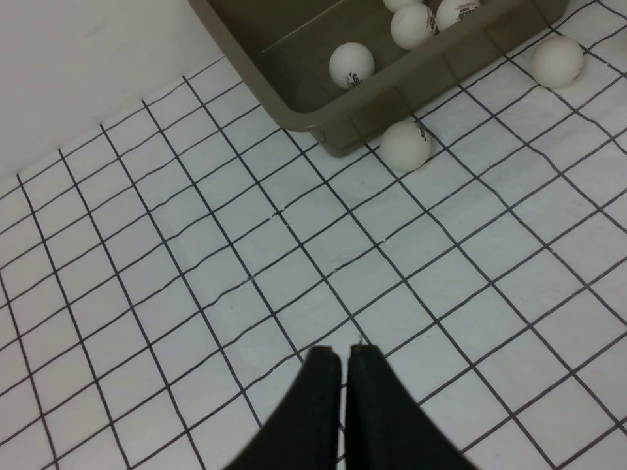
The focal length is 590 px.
Who's farther from the camera here, the spot at pixel <65, 45> or the spot at pixel <531, 305>?
a: the spot at pixel <65, 45> b: the spot at pixel <531, 305>

a: the spot at pixel <65, 45>

Depth reading at the spot at pixel <154, 252>?
a: 506 millimeters b: 999 millimeters

a: 506 millimeters

The spot at pixel <428, 432> is how far from the camera?
a: 150 millimeters b: 82 millimeters

b: 82 millimeters

